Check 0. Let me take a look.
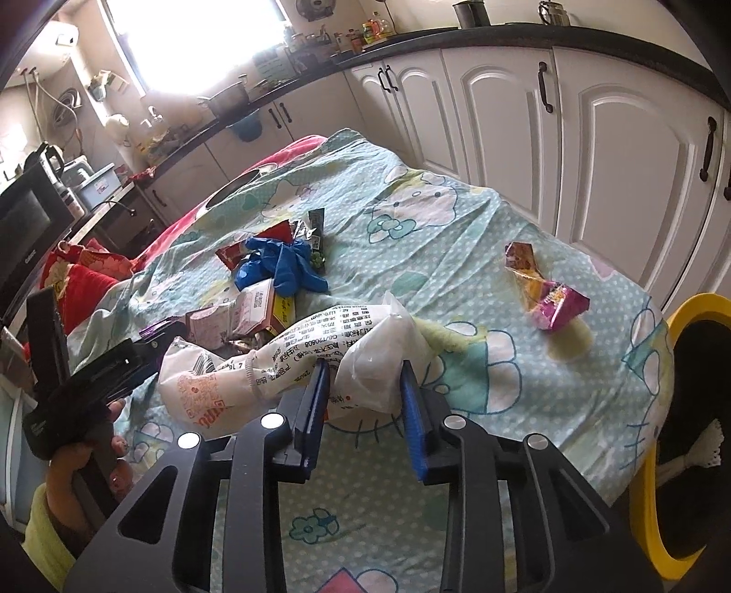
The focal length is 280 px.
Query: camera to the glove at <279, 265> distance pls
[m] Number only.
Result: 0.201
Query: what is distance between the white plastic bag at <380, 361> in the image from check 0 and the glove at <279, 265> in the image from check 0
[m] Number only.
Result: 0.124
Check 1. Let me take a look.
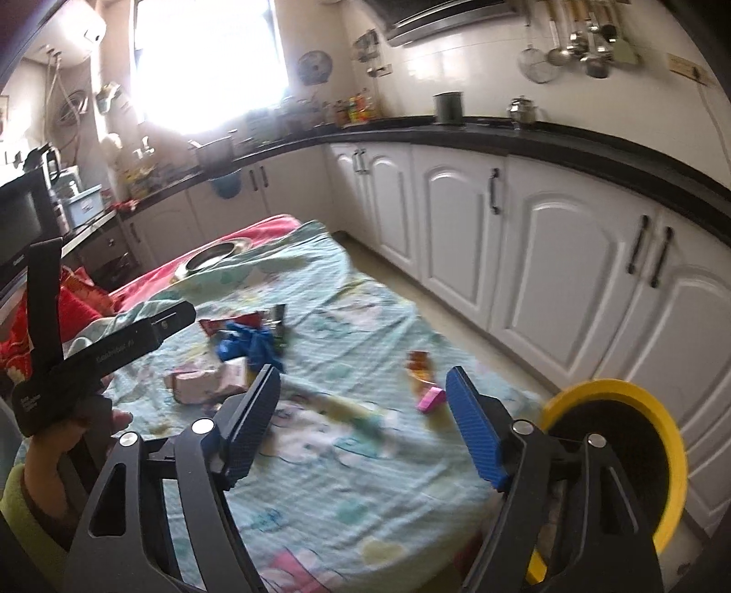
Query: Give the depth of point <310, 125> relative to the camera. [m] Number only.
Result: 1.742
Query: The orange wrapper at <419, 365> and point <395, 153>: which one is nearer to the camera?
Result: orange wrapper at <419, 365>
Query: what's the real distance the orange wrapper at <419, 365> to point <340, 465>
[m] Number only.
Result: 0.125
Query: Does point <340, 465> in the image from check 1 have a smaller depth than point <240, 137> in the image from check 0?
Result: yes
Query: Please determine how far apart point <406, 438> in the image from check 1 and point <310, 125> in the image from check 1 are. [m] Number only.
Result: 2.114
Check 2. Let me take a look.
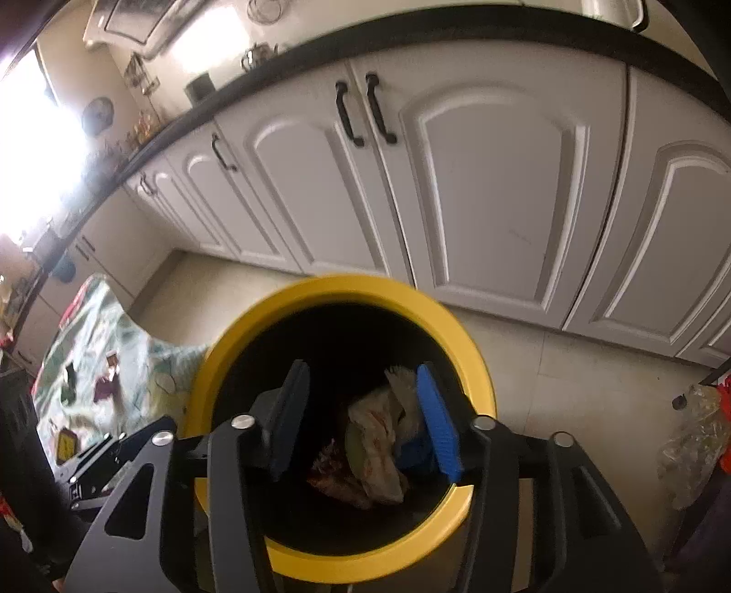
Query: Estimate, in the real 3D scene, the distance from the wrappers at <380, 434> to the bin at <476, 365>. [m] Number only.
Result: 0.189
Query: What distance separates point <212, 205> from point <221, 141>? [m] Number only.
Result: 0.341
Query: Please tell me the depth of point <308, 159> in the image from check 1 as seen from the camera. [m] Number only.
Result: 1.476
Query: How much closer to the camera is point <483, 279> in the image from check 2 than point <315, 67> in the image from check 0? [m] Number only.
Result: 0.811
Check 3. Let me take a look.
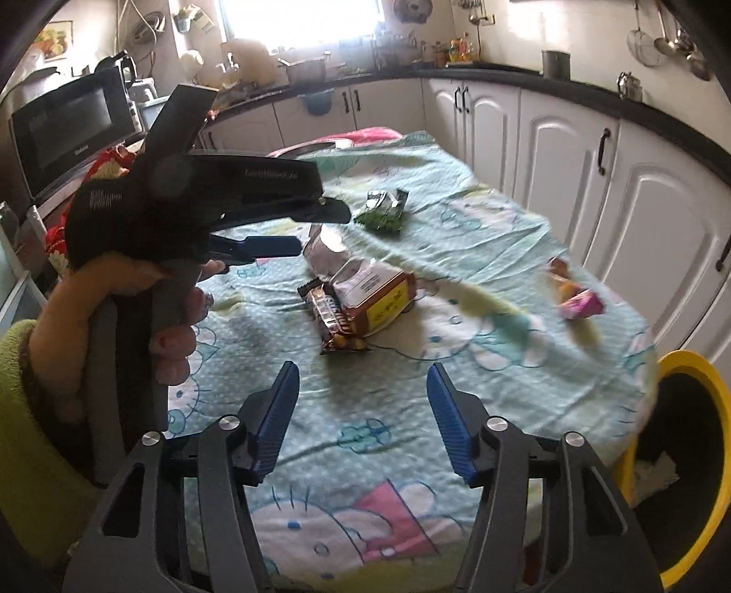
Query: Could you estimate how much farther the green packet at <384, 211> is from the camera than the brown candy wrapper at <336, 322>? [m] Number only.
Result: 0.094
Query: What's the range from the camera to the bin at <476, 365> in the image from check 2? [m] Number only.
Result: 0.189
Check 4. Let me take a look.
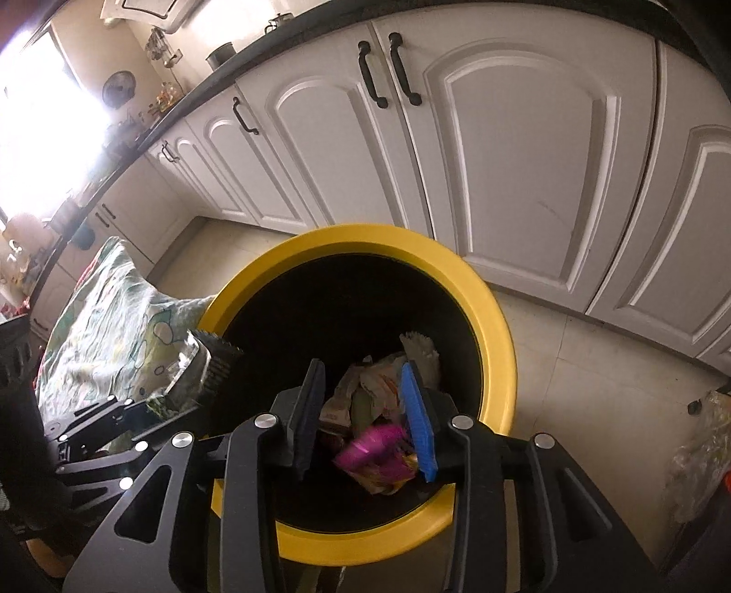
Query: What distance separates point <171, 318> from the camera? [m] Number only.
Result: 0.218
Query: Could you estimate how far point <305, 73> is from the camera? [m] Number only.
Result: 0.385
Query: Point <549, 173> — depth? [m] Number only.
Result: 0.322
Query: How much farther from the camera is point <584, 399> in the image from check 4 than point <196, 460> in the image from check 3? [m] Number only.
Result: 0.419
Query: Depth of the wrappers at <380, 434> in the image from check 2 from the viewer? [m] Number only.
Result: 0.322
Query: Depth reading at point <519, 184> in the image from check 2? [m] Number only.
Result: 0.354
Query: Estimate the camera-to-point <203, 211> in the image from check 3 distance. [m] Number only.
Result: 0.106
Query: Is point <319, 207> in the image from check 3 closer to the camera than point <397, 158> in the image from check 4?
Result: yes
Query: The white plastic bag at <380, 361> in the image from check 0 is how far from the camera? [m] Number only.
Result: 0.111
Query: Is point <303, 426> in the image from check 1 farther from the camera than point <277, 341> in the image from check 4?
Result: no
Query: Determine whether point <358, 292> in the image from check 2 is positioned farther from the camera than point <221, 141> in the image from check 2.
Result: no
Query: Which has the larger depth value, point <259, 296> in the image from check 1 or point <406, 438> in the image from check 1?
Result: point <259, 296> in the image from check 1
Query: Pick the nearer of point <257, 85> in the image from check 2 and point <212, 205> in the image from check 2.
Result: point <257, 85> in the image from check 2
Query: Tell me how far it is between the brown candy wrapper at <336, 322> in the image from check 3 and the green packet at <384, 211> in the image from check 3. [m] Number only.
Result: 0.150
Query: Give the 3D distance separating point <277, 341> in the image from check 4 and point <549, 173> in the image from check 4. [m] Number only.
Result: 0.446
